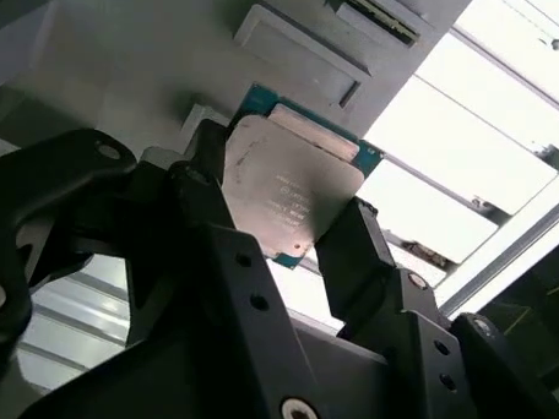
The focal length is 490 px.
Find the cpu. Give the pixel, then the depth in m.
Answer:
[289,190], 0.150 m

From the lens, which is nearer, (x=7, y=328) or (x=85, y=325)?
(x=7, y=328)

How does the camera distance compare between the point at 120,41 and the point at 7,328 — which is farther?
the point at 120,41

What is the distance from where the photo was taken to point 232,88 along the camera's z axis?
213 millimetres

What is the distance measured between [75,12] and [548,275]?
1428mm

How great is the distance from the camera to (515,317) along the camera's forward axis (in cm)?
144.9

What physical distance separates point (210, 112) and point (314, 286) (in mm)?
129

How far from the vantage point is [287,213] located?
15.5 cm

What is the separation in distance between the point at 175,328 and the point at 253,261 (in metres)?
0.019

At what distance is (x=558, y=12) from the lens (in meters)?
0.208

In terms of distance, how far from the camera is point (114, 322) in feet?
0.998

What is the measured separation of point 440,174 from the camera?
0.250 metres

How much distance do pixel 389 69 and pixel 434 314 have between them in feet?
0.419

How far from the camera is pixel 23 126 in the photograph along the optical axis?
0.658ft

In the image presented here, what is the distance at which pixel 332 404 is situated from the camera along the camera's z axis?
0.256 ft

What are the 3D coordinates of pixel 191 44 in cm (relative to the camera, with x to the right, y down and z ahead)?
(-3.7, -6.9, 20.2)

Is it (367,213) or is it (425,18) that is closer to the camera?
(367,213)

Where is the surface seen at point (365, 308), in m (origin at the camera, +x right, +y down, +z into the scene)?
(0.022, 0.026, 0.128)
